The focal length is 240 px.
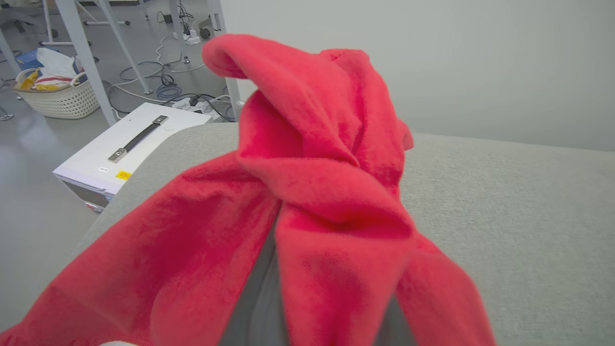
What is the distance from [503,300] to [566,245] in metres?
0.115

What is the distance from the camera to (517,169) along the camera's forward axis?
1.047ft

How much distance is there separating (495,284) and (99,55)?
80.92 inches

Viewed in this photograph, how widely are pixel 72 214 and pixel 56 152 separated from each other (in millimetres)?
358

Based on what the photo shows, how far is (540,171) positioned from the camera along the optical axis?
0.319 metres

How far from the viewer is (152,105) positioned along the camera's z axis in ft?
2.481

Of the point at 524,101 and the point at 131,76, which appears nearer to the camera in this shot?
the point at 524,101

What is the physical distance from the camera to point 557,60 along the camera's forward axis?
1.454 feet

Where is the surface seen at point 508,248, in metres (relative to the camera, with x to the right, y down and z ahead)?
(0.208, 0.086, 0.234)

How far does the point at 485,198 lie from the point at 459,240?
0.081m

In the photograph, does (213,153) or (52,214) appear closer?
(213,153)

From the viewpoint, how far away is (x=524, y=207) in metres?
0.271

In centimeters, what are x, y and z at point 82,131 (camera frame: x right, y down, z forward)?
(-91.0, -13.9, 91.9)

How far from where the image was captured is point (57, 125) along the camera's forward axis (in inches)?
37.20

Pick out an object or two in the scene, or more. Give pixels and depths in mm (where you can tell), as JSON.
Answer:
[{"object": "red cloth", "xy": [326, 192]}, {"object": "woven basket", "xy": [58, 98], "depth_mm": 873}]

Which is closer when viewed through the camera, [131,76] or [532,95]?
[532,95]

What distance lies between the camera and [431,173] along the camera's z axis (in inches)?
12.06

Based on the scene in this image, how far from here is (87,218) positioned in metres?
0.658
